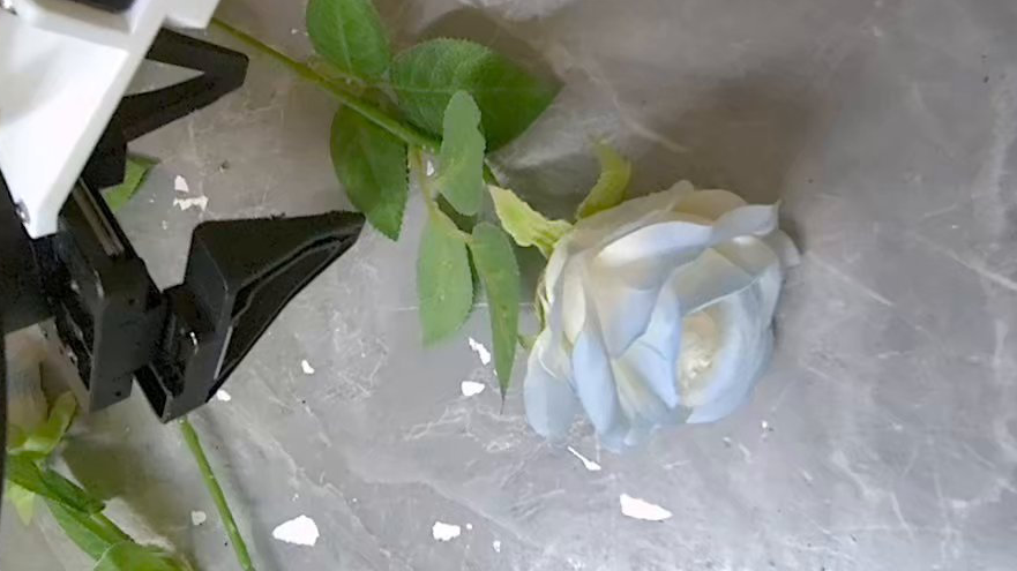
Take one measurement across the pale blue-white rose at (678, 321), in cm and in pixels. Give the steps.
Actual size: about 6.8 cm
Edge pixels: (538, 294), (772, 340)
Apparent size = sqrt((772 - 538)^2 + (340 - 294)^2) = 238 px
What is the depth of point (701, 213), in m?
0.20
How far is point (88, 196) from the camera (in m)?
0.22
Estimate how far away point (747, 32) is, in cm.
23.4
